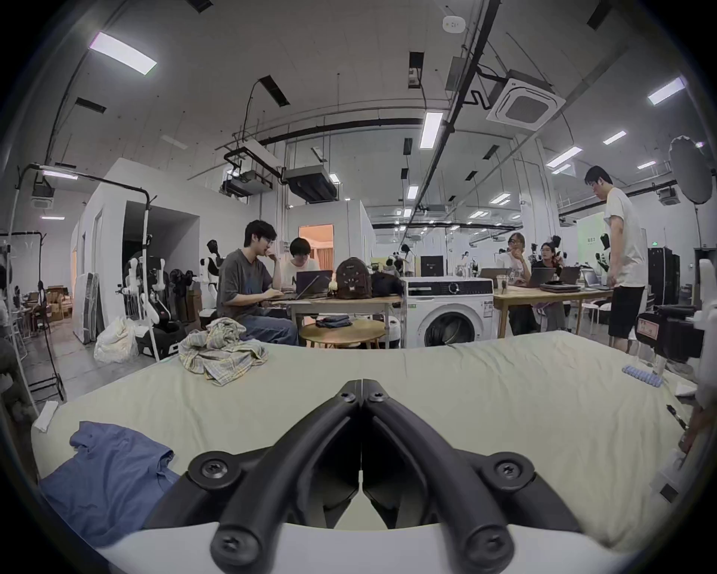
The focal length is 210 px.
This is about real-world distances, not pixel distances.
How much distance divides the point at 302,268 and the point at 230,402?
1.739 m

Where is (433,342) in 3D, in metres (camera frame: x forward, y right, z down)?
(1.326, 0.493, 0.364)

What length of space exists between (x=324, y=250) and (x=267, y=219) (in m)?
1.968

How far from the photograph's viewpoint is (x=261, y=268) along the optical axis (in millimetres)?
1612

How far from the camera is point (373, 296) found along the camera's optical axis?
4.756 ft

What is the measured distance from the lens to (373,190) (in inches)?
308.36

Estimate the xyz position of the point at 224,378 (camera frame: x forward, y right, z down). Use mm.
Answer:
(547, -423, 287)

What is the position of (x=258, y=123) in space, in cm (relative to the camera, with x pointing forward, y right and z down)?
(395.0, -253.2, -416.0)

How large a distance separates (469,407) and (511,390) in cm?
15.7

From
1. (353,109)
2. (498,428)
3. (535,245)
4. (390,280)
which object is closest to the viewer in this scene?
(498,428)

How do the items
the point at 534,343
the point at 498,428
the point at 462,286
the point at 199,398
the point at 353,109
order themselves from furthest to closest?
the point at 353,109 → the point at 462,286 → the point at 534,343 → the point at 199,398 → the point at 498,428

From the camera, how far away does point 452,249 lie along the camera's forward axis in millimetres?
7618

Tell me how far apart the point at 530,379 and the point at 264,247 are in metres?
1.719

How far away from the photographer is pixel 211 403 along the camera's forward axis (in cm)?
42.6

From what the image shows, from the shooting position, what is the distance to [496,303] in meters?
1.258

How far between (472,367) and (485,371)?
0.052 m

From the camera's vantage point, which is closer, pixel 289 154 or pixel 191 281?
pixel 191 281

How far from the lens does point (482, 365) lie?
25.15 inches

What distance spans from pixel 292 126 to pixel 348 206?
2.883m

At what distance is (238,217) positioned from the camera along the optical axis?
5.069m

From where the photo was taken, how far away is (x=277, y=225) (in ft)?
18.839

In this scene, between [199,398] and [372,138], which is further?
[372,138]

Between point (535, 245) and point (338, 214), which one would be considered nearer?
point (535, 245)
